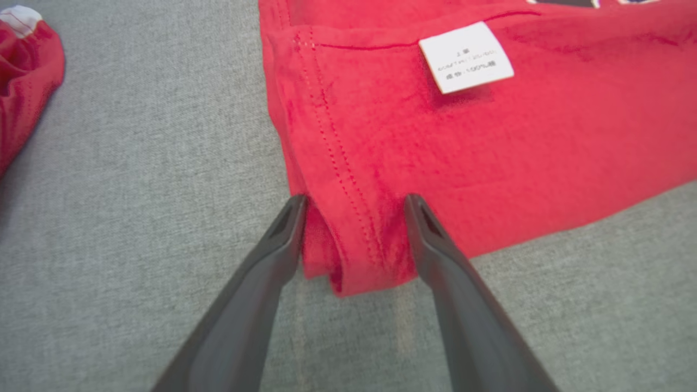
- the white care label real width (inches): 1.1
